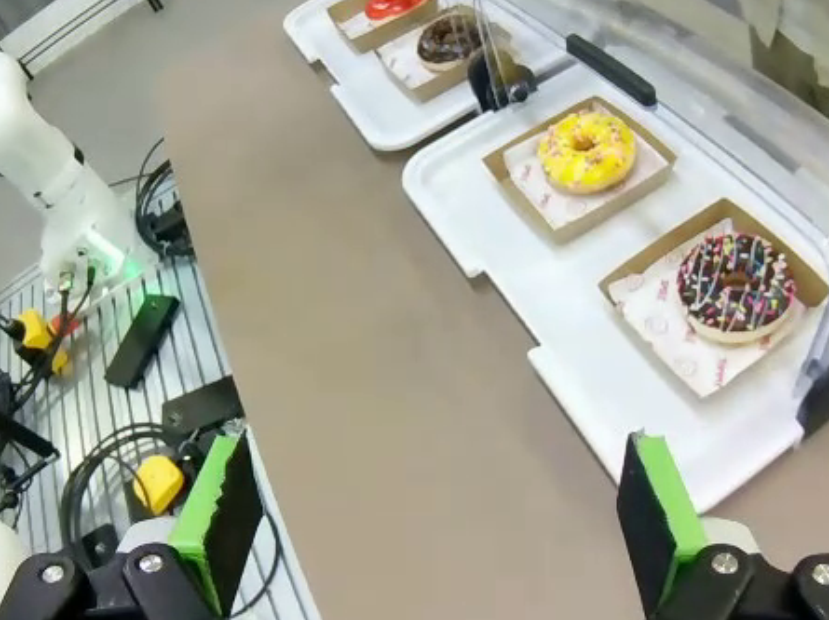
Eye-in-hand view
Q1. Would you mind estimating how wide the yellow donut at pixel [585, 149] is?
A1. 0.095 m

